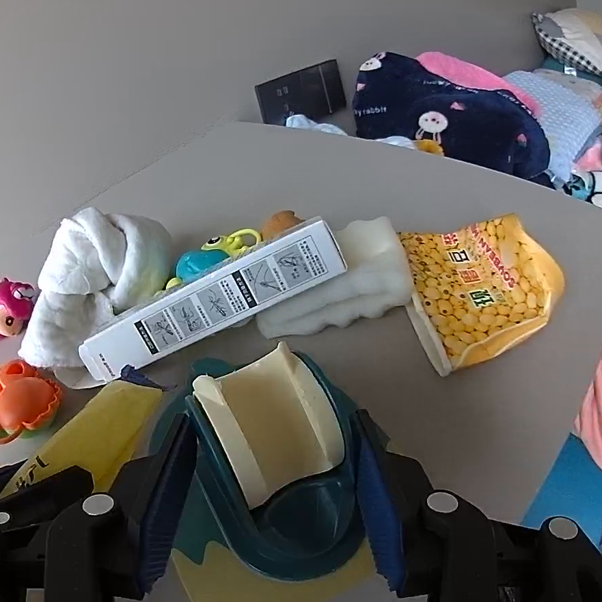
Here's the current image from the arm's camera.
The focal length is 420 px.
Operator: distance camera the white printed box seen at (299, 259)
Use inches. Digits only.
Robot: 7.3
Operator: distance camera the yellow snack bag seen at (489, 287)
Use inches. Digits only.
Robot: 7.8
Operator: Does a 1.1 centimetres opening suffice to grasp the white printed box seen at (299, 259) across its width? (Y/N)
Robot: N
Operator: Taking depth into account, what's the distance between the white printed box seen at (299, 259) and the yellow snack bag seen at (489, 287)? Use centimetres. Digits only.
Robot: 10.2
